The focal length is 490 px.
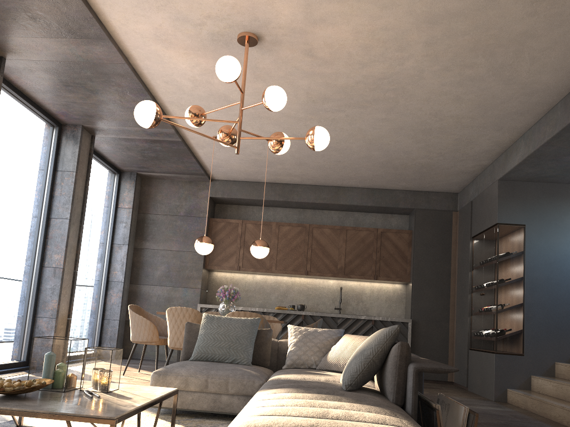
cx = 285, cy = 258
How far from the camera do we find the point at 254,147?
6593 millimetres

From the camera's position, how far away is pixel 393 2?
349 cm

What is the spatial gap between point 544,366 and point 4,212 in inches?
252

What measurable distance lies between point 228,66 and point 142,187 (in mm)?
5197

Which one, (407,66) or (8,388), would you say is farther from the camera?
(407,66)

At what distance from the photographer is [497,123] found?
5.33 metres

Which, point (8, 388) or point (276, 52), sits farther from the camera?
point (276, 52)

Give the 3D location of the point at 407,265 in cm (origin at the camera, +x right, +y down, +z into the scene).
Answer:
(200, 11, 803)

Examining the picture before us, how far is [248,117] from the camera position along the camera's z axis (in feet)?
18.5

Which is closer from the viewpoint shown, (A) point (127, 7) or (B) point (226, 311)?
(A) point (127, 7)

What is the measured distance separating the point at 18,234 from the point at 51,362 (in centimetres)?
358

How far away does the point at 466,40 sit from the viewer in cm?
387

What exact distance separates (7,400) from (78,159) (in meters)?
4.56

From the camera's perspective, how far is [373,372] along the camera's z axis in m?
2.92

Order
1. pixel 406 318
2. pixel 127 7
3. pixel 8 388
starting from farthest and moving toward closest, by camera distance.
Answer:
pixel 406 318
pixel 127 7
pixel 8 388

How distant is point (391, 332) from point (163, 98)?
3.79m

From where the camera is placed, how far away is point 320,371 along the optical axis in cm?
396

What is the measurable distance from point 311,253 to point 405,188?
1851 millimetres

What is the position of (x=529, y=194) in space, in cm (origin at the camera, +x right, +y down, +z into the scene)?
(309, -81, 622)

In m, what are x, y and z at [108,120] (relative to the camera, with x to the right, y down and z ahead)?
(-2.13, -1.66, 5.93)

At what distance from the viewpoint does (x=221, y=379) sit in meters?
3.55

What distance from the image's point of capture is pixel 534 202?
6.20m

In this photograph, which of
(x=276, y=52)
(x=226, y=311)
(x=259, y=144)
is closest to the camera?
(x=276, y=52)
